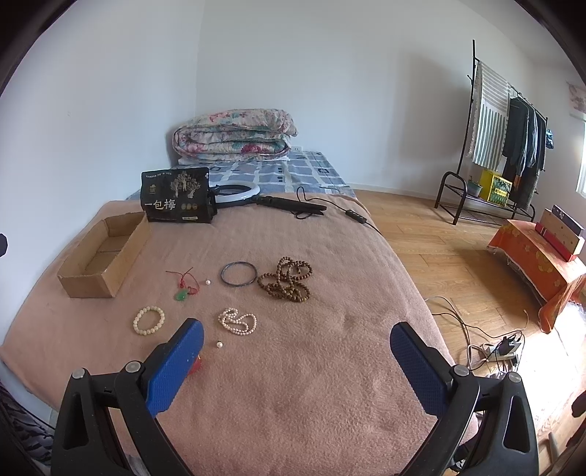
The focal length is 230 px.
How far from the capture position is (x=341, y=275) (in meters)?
0.435

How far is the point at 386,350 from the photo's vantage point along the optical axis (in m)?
0.295

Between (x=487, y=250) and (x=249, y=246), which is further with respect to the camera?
(x=487, y=250)

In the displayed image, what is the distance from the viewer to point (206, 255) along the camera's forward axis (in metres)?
0.464

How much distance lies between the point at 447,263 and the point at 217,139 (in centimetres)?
150.8

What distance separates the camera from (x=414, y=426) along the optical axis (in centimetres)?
19.5

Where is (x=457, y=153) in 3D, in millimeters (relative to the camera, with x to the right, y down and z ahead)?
(1630, -1007, 1643)

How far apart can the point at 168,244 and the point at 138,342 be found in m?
0.278

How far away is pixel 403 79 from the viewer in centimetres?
129.3

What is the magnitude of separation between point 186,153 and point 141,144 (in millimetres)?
342

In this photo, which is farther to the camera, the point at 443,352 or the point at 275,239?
the point at 275,239

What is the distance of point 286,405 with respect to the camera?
0.755 ft

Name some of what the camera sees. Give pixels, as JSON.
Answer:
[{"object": "clothes rack", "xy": [509, 147]}, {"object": "cream bead bracelet", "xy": [148, 320]}, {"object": "dark bangle", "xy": [238, 274]}, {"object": "orange-covered bench", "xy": [538, 260]}, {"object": "ring light", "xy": [238, 194]}, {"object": "pearl necklace", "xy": [238, 321]}]

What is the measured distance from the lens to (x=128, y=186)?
0.806m

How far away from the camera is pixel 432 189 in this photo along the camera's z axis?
1.883m

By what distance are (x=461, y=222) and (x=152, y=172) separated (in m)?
2.142

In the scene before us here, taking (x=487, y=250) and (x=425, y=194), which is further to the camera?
(x=425, y=194)

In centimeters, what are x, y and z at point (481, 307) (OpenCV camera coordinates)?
(89.4, 25.2, 77.5)
